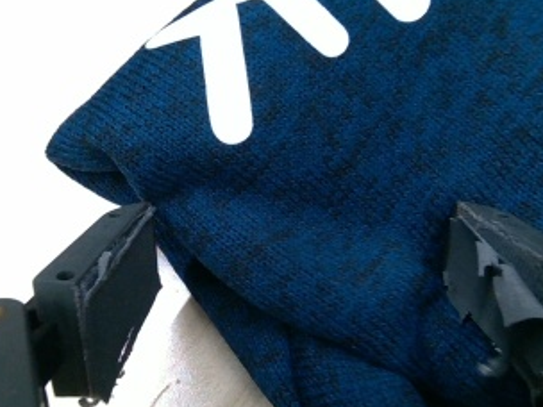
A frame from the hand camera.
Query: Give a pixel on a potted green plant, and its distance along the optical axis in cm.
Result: not in the image
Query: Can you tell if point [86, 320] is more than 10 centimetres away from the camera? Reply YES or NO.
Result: NO
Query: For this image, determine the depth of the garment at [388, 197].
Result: 11.4 centimetres
